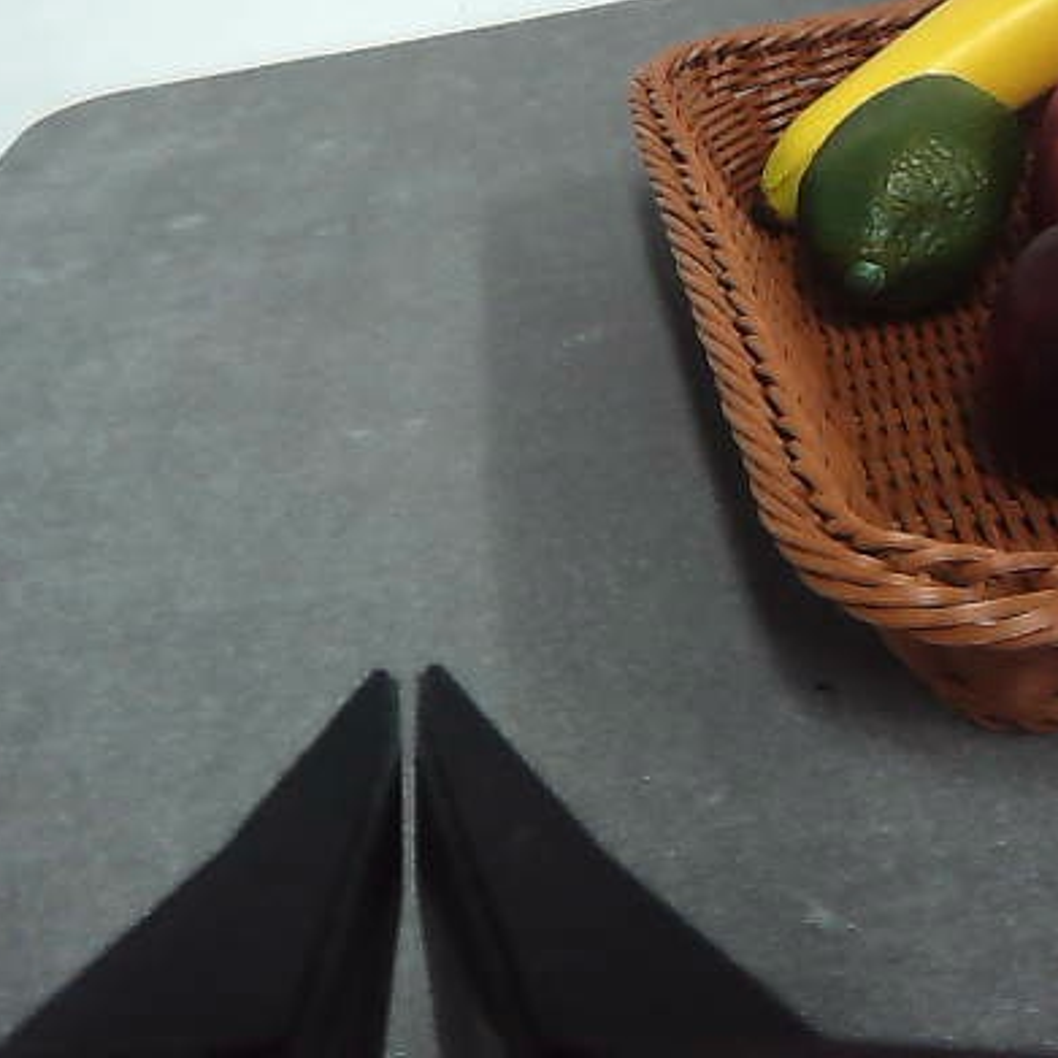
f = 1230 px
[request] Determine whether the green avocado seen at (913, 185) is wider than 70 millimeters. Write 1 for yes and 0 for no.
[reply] 0
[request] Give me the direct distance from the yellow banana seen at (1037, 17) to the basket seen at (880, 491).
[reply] Roughly 172 millimeters.
